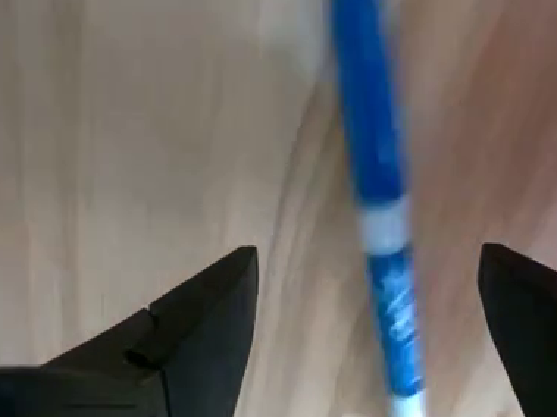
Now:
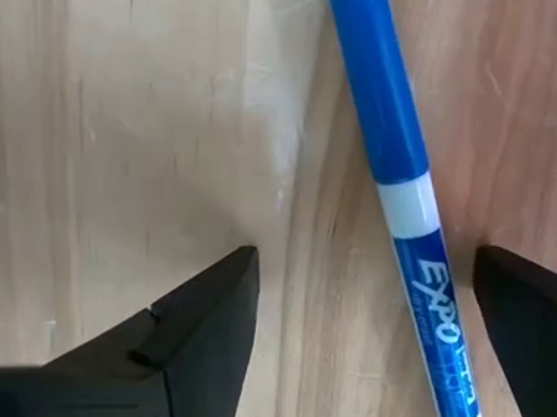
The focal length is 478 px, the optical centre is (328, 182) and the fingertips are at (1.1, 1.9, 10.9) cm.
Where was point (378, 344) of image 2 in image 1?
[344, 322]
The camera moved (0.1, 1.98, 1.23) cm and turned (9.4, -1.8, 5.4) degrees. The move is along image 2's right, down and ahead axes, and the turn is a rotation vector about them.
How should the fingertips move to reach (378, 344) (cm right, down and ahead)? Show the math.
In image 1: (344, 322)
Lens distortion: small
With the camera's turn undone = (344, 322) rotated by (-9.4, 1.8, -5.4) degrees = (378, 410)
Parallax in y = 410 - 344 = 66 px
Pixels from centre = 410 - 182 = 228 px
Depth = (focal length * move down - pixels from centre * move ahead) / parallax = (478 * 1.98 - 228 * 1.23) / 66 = (946.44 - 280.44) / 66 = 666 / 66 = 10.1 cm
Right of the camera = (x - centre x) * depth / focal length = (378 - 328) * 10.1 / 478 = 1.1 cm
Down from the camera = (y - centre y) * depth / focal length = (344 - 182) * 10.1 / 478 = 3.4 cm
From the fingertips = (right, down, depth) - fingertips = (1.1, 3.4, 10.1) - (1.1, 1.9, 10.9) = (0.0, 1.5, -0.8) cm
Between the fingers? maybe
